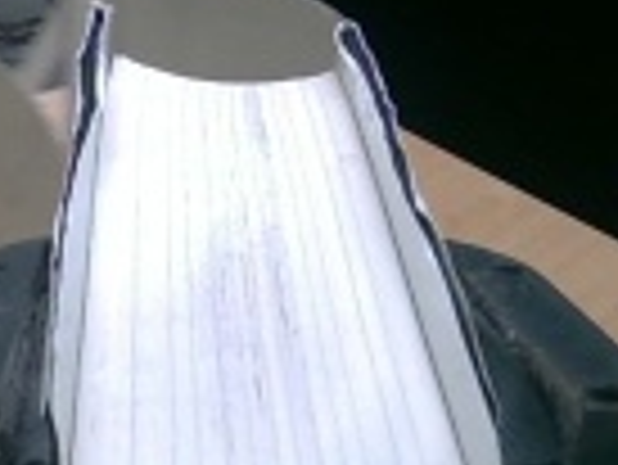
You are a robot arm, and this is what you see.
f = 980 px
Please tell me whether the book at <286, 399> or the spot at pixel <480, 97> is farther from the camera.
The spot at pixel <480, 97>.
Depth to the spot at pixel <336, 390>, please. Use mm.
91 mm.
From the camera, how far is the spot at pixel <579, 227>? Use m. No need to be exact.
0.61 m.
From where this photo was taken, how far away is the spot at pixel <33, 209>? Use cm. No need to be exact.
31 cm.
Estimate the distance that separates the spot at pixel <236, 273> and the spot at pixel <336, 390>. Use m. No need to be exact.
0.02 m.
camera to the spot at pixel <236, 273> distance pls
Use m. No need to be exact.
0.10 m.
